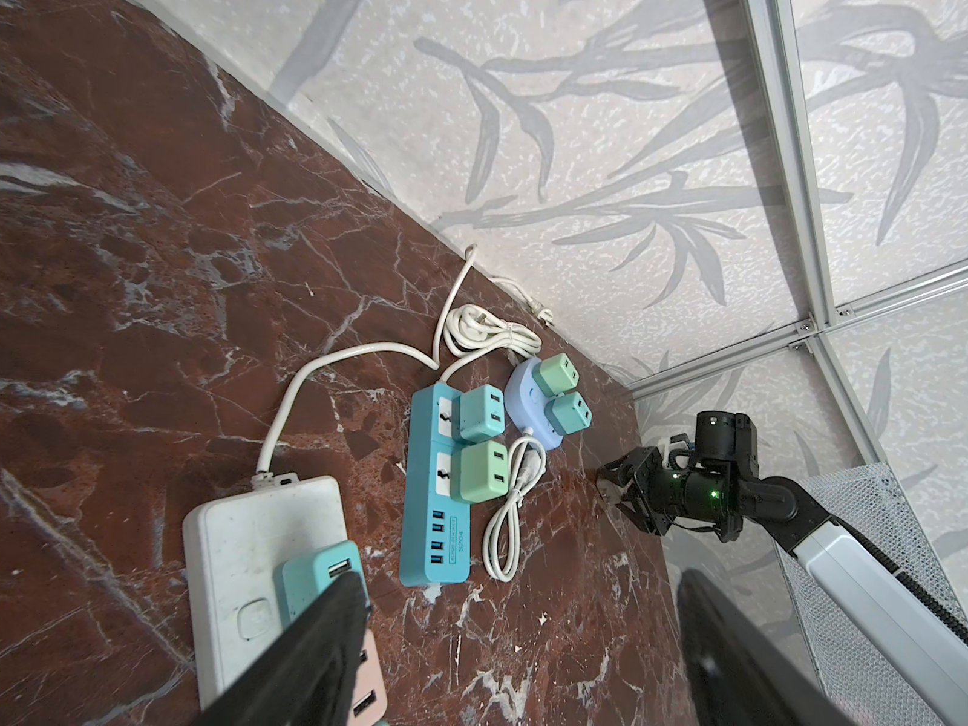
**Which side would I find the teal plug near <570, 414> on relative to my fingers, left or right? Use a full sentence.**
In the photo, the teal plug near <570, 414> is found to the right of the gripper.

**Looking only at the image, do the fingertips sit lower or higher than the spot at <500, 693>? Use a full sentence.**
In the image, the fingertips appear higher than the spot at <500, 693>.

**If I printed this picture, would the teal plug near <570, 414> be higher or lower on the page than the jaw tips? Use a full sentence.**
The teal plug near <570, 414> is higher in the picture.

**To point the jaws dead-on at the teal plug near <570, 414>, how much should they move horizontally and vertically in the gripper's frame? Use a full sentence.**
Aligning the claw with the teal plug near <570, 414> in the tool frame takes 0.065 meters to the right and 0.195 meters down.

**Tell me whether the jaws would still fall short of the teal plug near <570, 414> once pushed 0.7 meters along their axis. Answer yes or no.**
No.

